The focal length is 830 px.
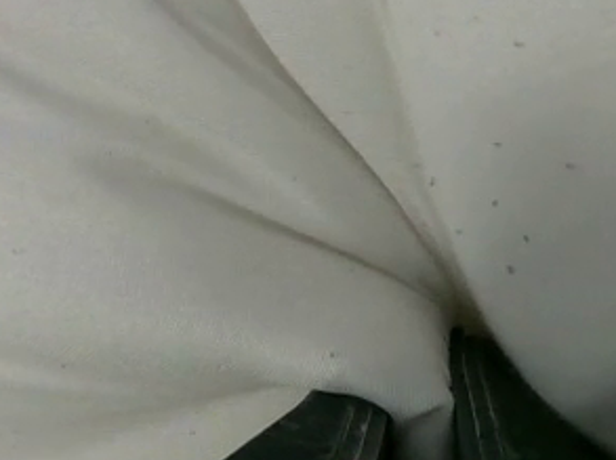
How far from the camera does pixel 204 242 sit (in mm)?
148

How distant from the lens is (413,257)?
0.135 meters

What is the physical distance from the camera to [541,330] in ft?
0.405

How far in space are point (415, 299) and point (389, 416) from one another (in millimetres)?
29

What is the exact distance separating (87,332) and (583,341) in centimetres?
8.7

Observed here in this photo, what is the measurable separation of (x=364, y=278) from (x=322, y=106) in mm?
29

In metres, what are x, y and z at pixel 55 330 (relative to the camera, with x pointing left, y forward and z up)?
(0.046, 0.158, -0.019)

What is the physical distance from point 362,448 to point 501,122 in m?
0.057

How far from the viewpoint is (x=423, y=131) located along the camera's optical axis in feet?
0.426

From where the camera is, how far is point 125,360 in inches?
6.00

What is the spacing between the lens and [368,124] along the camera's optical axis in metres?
0.134

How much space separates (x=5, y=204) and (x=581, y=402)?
0.371 ft

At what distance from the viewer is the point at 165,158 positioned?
0.152 metres

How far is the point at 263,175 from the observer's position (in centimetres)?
14.4

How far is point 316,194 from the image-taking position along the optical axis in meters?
0.141

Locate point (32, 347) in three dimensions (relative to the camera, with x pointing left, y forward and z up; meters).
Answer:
(0.051, 0.163, -0.022)

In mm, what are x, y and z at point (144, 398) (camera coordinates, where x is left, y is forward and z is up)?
(29, 155, -31)

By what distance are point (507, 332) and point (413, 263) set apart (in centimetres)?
2.0
